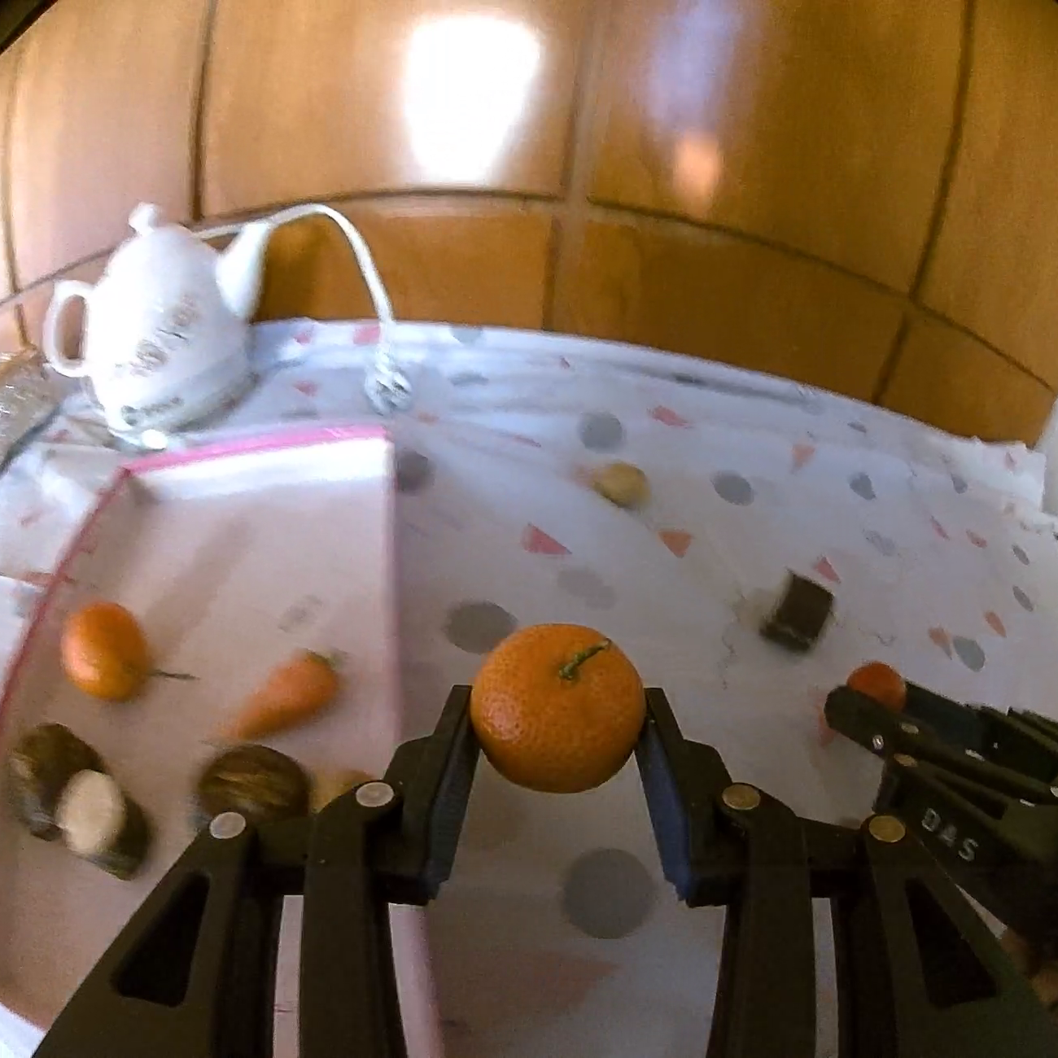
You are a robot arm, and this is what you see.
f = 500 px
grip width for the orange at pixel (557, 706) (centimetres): 3.8
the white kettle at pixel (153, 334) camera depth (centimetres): 24.4
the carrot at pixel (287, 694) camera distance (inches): 6.1
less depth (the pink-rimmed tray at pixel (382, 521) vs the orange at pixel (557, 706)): orange
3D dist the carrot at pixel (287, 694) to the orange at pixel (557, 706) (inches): 4.4
